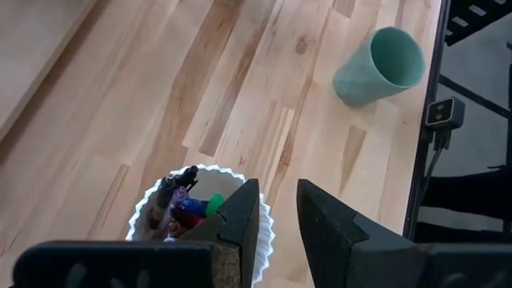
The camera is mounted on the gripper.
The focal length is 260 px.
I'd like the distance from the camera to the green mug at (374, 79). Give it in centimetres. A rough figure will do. ~34 centimetres
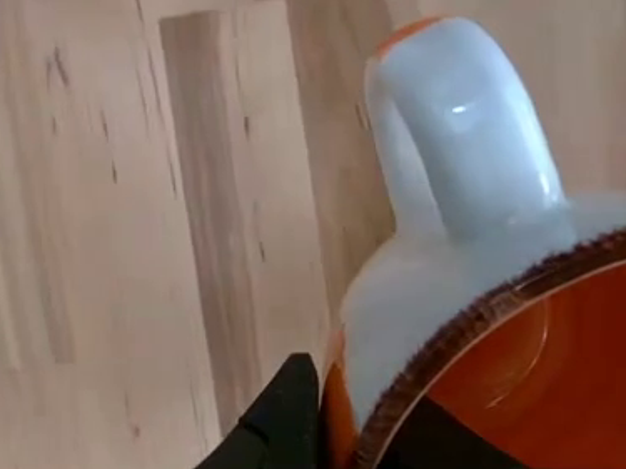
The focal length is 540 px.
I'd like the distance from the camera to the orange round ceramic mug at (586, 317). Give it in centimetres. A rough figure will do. ~12 centimetres
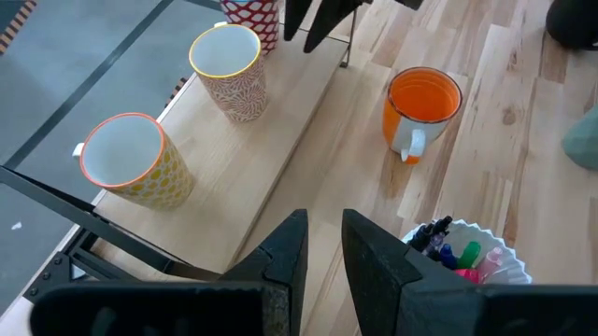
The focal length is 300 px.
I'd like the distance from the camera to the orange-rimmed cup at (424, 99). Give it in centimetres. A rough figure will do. ~40 centimetres
